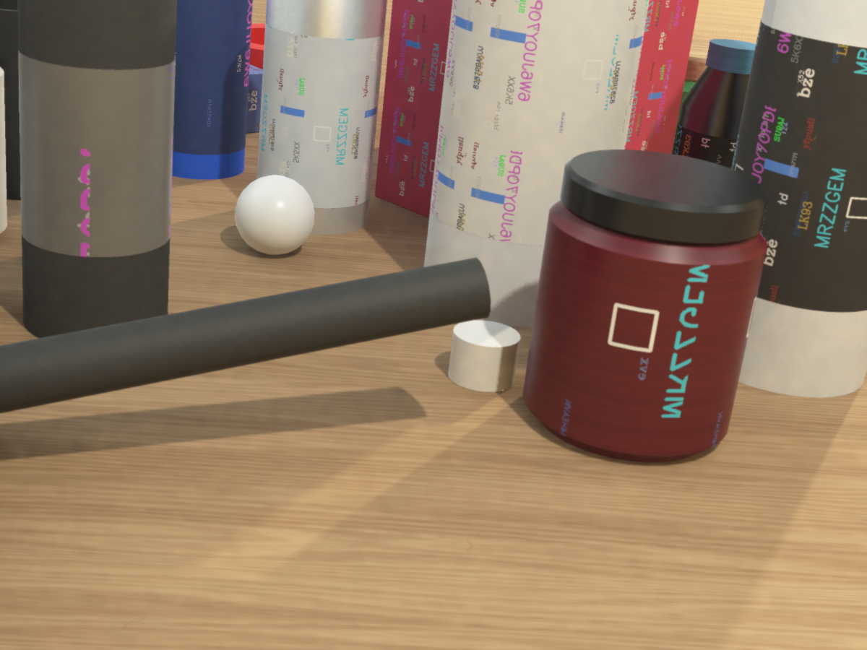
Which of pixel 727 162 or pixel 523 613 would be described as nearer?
pixel 523 613

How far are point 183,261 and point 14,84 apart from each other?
13.7 centimetres

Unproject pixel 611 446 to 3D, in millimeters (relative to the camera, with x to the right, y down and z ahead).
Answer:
(66, 45, 478)

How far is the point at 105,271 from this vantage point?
1.692 ft

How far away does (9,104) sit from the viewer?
2.200ft

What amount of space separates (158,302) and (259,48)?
0.403 m

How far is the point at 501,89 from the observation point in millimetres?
562

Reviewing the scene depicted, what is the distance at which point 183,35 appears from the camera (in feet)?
2.390

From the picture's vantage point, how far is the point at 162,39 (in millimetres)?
497

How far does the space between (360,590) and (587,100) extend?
0.869 feet

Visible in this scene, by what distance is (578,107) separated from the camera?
0.563 m

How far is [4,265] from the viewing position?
1.975ft

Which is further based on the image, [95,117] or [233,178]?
[233,178]

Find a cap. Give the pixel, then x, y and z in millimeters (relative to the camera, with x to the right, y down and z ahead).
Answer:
[484,356], at (21, 13, 522)

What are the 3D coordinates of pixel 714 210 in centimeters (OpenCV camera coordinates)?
(9.8, -4.0, 44.8)

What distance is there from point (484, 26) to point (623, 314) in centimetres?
16.7

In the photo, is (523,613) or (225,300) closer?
(523,613)

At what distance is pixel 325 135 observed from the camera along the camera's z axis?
2.196 feet
